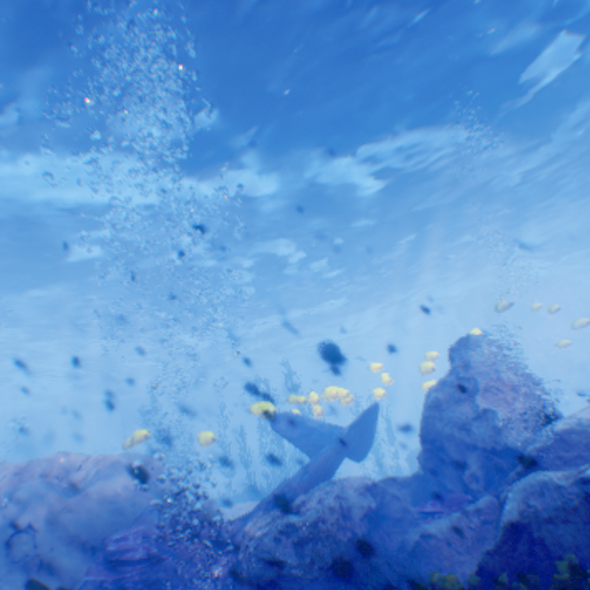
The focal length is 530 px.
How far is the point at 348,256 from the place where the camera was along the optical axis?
2951cm

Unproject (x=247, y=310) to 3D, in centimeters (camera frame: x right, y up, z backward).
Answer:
(-334, -131, -3758)

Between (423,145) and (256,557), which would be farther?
(423,145)

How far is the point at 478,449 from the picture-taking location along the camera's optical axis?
10.1 metres

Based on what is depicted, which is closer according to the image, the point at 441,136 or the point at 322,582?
the point at 322,582

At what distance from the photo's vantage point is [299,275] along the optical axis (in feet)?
103

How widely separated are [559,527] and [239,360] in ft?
178

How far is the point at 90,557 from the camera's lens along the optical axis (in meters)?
11.8

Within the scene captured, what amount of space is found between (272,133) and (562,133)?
35.9 ft

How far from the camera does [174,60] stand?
13.1 m

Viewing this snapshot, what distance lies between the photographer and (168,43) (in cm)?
1258

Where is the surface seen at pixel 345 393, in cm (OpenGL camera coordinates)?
(183, -365, -1889)

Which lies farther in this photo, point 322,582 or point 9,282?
point 9,282

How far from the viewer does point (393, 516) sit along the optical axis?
11.1 m

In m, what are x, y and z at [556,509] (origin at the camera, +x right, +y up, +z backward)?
(2.90, -2.40, -5.66)

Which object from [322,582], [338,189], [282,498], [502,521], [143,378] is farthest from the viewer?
[143,378]

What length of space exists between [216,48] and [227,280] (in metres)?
18.0

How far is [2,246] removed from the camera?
2104cm

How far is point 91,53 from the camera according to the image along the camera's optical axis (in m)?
12.5

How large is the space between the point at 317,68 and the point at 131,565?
12.5m

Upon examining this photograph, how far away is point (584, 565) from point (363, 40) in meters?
12.2

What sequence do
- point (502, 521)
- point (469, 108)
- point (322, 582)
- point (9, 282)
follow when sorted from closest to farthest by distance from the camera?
point (502, 521) → point (322, 582) → point (469, 108) → point (9, 282)

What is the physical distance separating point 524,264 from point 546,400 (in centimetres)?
2986
